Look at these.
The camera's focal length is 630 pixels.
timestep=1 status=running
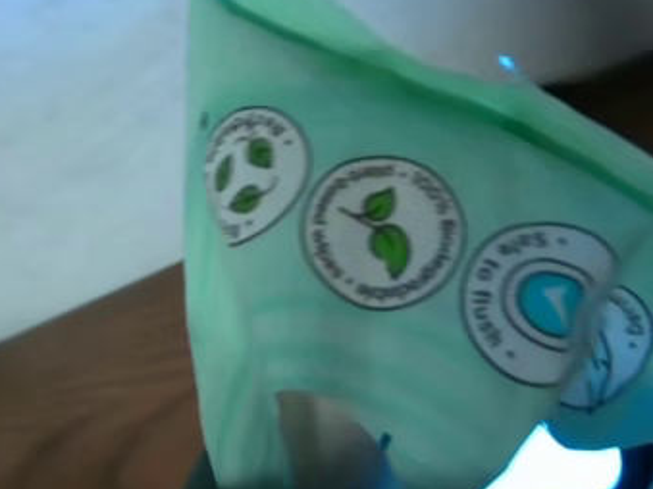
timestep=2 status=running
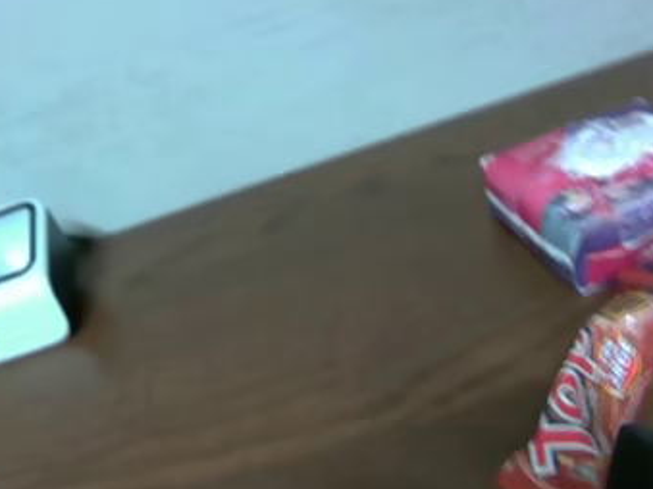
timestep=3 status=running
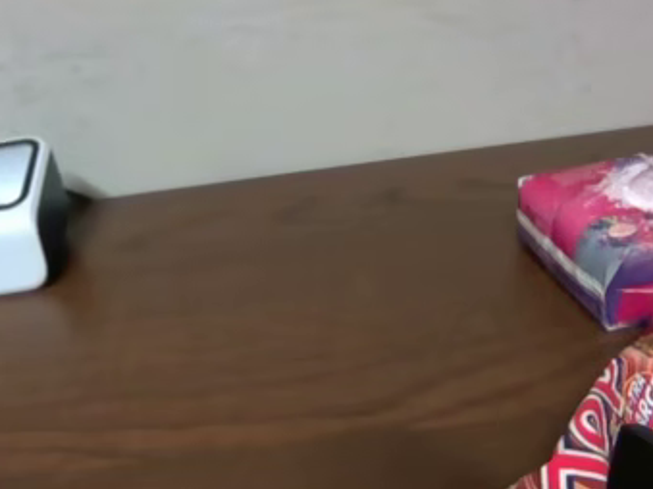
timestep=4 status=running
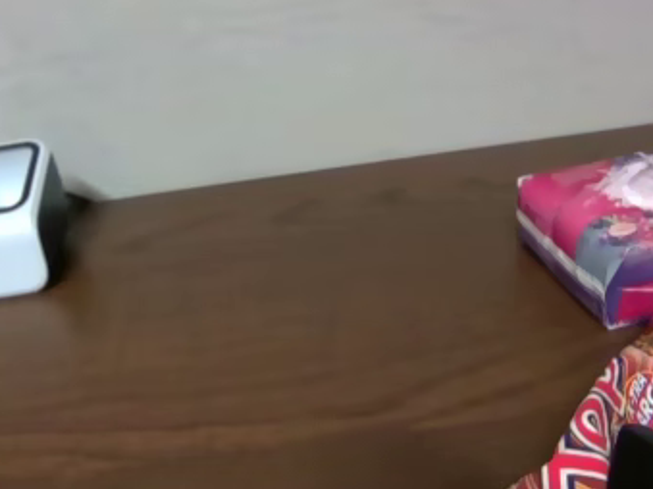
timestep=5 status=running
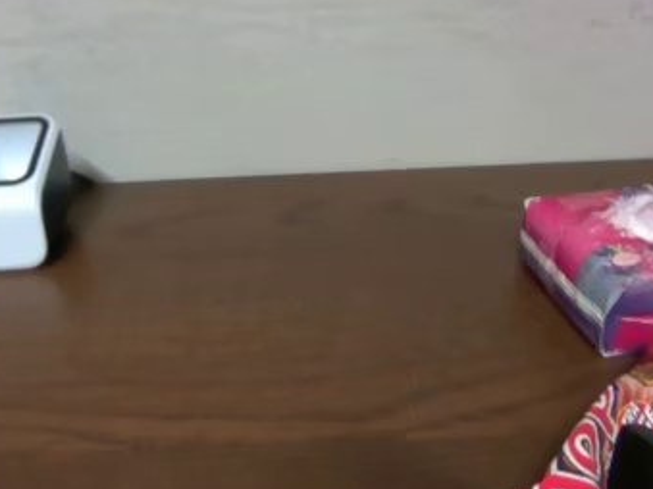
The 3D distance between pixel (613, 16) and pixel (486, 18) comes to 11 centimetres.
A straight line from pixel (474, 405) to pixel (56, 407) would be 23 centimetres long.
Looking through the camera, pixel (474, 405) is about 34 centimetres away.
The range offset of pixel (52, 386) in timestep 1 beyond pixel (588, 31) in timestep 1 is 14 centimetres.
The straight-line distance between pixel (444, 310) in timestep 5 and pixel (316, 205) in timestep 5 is 18 centimetres.
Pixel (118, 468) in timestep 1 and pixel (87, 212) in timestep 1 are 13 centimetres apart.
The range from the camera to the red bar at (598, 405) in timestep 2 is 32 centimetres.
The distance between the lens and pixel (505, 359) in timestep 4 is 36 centimetres.
